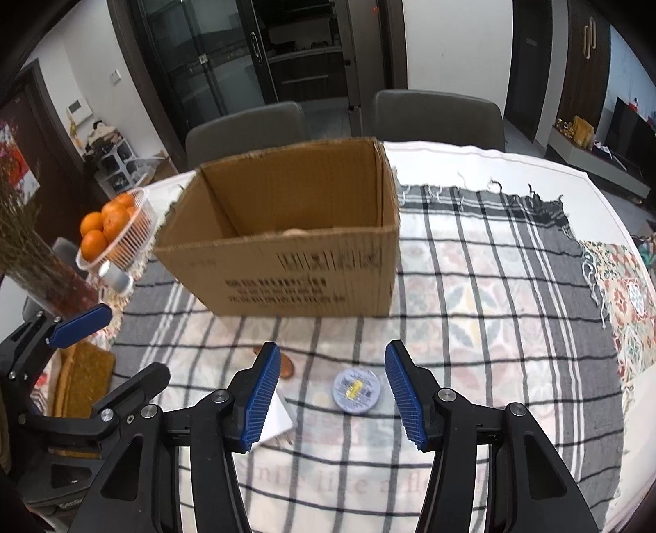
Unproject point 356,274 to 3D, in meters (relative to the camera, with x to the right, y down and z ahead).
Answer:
(0.021, -0.007, 0.216)

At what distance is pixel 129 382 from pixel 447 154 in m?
0.632

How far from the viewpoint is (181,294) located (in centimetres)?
36.2

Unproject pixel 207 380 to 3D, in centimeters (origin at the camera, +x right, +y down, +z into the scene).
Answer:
(-16.1, 12.6, 28.1)

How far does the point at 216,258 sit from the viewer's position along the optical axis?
206 millimetres

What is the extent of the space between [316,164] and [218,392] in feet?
0.889

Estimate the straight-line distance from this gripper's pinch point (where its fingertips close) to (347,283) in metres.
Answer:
0.107

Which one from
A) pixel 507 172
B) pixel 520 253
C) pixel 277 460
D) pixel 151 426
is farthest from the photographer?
pixel 507 172

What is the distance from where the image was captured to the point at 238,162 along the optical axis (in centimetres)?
27.6

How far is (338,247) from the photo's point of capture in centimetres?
18.7

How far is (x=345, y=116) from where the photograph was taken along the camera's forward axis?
2224mm

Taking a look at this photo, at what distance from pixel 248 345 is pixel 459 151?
0.588 m

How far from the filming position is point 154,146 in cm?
127.2

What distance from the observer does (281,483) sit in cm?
20.7

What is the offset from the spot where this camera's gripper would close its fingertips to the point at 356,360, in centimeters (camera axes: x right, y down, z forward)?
(2.6, 5.1, 14.5)

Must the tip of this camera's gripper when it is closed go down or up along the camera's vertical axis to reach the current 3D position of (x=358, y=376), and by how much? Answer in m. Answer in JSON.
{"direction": "down", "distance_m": 0.060}

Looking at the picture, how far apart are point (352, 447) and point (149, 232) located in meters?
0.581

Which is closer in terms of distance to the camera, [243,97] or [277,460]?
[277,460]

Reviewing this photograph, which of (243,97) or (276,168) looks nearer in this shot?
(276,168)

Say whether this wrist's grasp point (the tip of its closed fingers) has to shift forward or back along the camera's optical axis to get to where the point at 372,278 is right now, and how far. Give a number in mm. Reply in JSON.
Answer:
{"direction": "forward", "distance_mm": 92}

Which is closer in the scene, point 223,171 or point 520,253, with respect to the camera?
point 223,171

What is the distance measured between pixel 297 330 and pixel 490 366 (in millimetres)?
239

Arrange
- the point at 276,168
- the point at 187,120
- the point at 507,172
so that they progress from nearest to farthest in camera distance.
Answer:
the point at 276,168 → the point at 507,172 → the point at 187,120

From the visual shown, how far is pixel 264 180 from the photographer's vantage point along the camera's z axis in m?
0.300

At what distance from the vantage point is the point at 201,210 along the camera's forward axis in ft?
0.943

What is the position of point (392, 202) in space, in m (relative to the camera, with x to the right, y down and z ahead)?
(0.049, -0.064, 0.192)

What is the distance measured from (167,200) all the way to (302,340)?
0.558 meters
